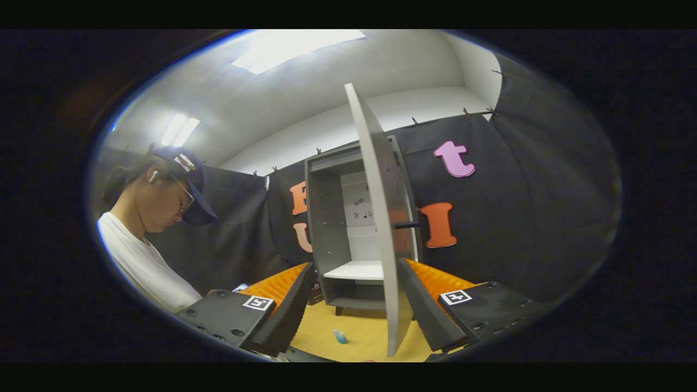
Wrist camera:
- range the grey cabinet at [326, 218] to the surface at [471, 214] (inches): 30.1
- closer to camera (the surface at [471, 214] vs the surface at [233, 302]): surface at [233, 302]
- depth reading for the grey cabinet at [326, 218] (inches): 31.5
